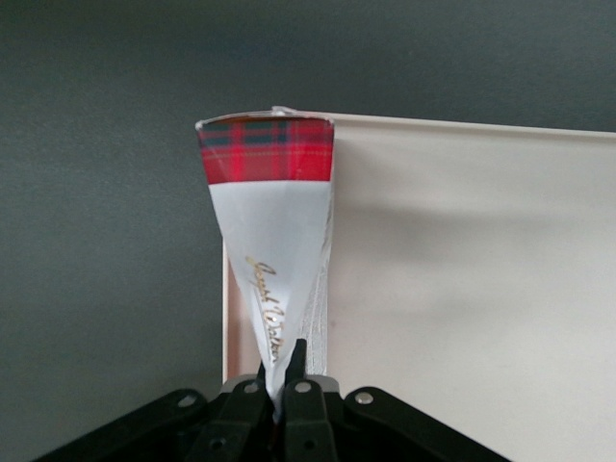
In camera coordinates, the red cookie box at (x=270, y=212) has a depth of 12.9 cm.
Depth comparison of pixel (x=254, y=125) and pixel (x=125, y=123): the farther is pixel (x=125, y=123).
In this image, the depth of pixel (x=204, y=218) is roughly 23.1 cm.
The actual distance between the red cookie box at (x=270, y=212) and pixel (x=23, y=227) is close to 18.0 cm.
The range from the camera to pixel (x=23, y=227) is 22.0 cm.
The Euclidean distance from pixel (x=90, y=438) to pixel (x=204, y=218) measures 15.1 cm.
